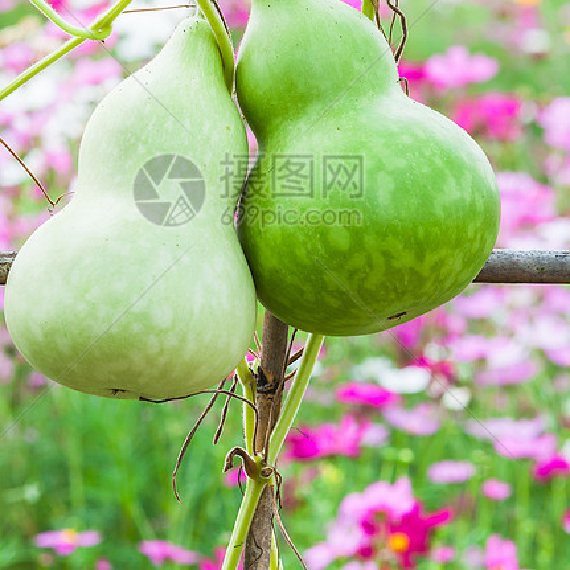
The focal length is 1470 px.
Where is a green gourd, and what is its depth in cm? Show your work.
Pixel: (144, 240)
Endpoints: (105, 396), (200, 20)
Size in pixels = sqrt((200 - 105)^2 + (396 - 20)^2) = 388 px
Physical size: about 19.0 cm
Depth = focal length * physical size / size in pixels = 1470 * 19.0 / 388 = 72.0 cm
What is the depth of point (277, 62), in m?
0.77
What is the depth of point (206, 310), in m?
0.71
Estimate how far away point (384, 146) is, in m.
0.74
